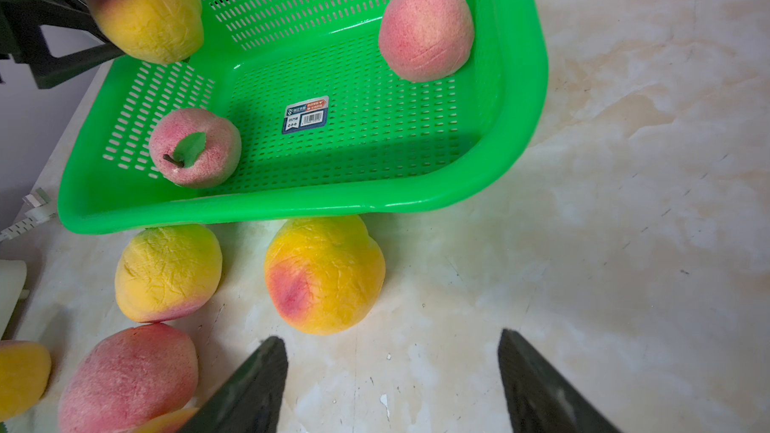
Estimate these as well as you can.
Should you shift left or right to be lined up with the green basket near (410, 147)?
right
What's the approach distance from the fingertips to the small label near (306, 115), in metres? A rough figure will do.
0.24
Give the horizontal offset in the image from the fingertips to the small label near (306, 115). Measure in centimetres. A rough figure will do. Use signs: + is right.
-9
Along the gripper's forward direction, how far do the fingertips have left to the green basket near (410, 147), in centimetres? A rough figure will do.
18
